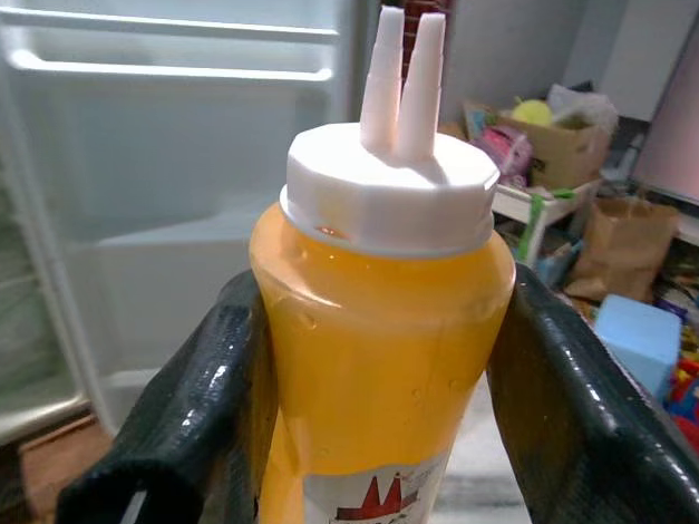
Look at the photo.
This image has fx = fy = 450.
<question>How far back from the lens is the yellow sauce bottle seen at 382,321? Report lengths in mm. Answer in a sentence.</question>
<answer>Along the camera's viewing axis, the yellow sauce bottle seen at 382,321 is 64 mm out.</answer>
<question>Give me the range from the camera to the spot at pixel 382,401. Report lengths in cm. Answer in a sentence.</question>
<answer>The camera is separated from the spot at pixel 382,401 by 7.5 cm.</answer>
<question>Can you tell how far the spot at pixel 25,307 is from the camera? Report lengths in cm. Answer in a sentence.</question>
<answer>The spot at pixel 25,307 appears at a camera distance of 81.0 cm.</answer>
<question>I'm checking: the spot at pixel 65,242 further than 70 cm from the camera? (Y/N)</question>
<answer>N</answer>
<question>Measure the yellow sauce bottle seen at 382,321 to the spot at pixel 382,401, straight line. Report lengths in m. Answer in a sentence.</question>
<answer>From the yellow sauce bottle seen at 382,321 to the spot at pixel 382,401 it is 0.018 m.</answer>
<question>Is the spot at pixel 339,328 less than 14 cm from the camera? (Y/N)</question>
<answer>Y</answer>
